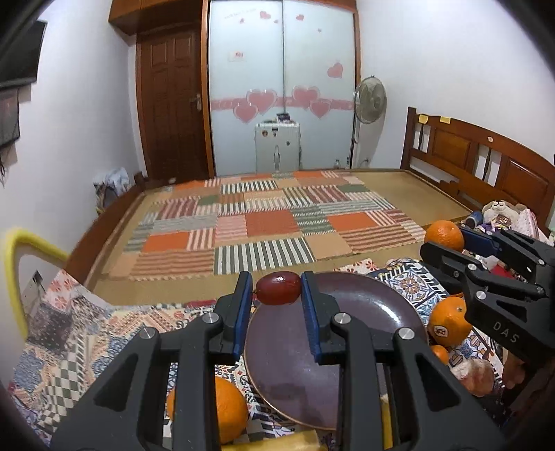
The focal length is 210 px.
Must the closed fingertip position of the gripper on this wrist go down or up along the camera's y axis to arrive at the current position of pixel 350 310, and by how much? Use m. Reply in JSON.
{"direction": "down", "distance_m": 0.069}

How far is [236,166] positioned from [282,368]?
199.6cm

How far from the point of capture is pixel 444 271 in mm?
112

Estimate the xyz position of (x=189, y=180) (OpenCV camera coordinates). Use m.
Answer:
(-1.127, -0.551, 2.516)

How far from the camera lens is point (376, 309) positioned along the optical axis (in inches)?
8.81

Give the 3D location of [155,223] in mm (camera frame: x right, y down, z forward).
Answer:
(-512, 0, 788)

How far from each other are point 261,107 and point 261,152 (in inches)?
20.28

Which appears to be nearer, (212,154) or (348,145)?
(212,154)

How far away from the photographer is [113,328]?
0.20 meters

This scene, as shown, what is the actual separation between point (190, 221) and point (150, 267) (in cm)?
28.2

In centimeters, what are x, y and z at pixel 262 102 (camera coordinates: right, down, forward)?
(-14.2, -111.2, 174.2)

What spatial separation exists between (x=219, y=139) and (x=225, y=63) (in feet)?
2.45

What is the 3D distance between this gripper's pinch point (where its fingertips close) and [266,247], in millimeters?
530

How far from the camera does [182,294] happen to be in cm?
48.6

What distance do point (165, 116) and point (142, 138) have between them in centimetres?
40.3

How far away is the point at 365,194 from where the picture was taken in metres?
1.01

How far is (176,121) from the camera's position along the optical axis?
2118 millimetres

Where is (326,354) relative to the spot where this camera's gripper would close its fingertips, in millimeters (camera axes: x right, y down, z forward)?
(17, 9, -69)

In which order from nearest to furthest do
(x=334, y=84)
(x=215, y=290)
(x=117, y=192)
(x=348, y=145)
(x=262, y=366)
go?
(x=262, y=366), (x=215, y=290), (x=117, y=192), (x=334, y=84), (x=348, y=145)

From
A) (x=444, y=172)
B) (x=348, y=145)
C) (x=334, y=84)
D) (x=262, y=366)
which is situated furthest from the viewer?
(x=348, y=145)

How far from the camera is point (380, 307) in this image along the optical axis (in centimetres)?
22.4

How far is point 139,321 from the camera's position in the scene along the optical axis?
0.22m

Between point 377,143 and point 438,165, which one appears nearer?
point 438,165

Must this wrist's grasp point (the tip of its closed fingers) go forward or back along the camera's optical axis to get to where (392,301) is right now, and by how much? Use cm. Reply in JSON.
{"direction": "forward", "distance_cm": 9.1}

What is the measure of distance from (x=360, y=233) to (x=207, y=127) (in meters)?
1.62

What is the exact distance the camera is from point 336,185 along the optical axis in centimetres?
110.8

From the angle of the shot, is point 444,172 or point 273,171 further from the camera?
point 273,171
